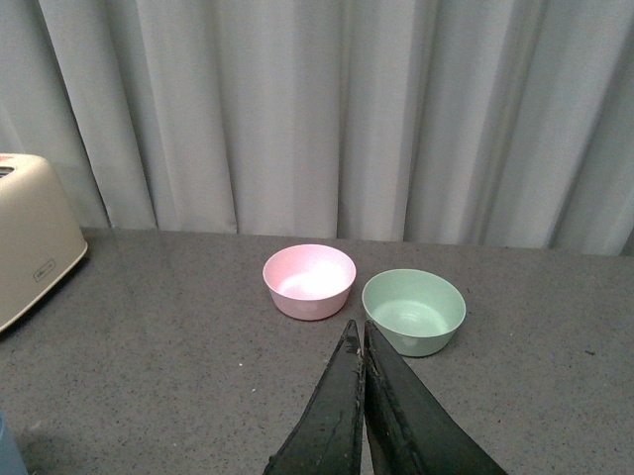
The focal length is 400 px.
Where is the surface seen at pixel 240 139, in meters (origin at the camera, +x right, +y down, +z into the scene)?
(-0.116, -0.155, 0.592)

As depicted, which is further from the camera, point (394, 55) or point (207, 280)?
point (207, 280)

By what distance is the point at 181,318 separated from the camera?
19.72 inches

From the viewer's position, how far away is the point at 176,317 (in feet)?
1.649

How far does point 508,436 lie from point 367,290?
0.679 ft

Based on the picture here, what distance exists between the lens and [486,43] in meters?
0.505

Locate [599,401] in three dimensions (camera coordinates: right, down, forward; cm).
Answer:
(28.6, 16.1, 39.5)

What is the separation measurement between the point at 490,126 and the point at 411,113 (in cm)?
11.8

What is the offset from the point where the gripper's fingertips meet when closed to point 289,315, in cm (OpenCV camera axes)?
(-4.3, 6.9, 39.3)

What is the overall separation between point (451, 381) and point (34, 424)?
16.48 inches

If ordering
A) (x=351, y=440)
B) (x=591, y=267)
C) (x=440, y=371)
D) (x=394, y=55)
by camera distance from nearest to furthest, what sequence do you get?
(x=351, y=440) → (x=440, y=371) → (x=394, y=55) → (x=591, y=267)

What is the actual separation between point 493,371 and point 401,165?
309 mm

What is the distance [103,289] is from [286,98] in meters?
0.370

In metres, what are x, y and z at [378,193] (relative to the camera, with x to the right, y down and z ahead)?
(0.097, -0.077, 0.624)

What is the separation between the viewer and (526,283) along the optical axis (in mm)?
558

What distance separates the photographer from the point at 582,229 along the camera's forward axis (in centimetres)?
66.0

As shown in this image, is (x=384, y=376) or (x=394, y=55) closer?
(x=384, y=376)

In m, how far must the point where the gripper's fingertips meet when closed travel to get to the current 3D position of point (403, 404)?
0.032

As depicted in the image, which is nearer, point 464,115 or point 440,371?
point 440,371

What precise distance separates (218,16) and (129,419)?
1.600ft

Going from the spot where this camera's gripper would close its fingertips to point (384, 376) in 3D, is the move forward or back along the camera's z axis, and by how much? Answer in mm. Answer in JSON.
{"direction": "back", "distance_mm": 23}

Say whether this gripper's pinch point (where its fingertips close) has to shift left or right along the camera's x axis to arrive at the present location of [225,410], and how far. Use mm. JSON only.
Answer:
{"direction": "left", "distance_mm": 99}

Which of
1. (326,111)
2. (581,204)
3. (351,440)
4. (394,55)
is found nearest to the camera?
(351,440)

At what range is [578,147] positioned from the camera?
0.567 metres

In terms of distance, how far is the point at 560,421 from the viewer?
37.6 centimetres

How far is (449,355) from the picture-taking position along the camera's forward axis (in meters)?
0.445

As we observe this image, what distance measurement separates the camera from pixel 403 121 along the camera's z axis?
0.547 m
